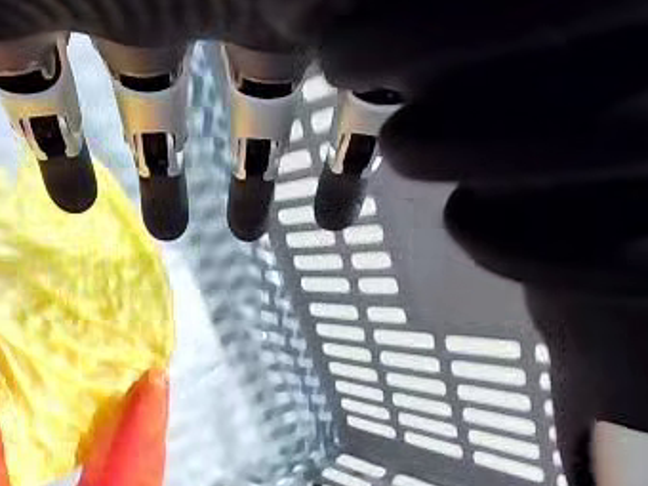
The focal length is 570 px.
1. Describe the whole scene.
A robot hand with dark-tipped fingers reaches in from the top, over what looks like a grey plastic basket or crate with rows of slots. A wrinkled yellow item and something red-orange are at the left. Large dark, blurry shapes cover the upper right.
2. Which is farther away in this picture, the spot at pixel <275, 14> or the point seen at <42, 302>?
the point seen at <42, 302>
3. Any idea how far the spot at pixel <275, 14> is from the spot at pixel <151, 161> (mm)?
95 millimetres
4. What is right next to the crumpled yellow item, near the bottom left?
Something red-orange
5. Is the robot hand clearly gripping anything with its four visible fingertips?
No, nothing is clearly gripped
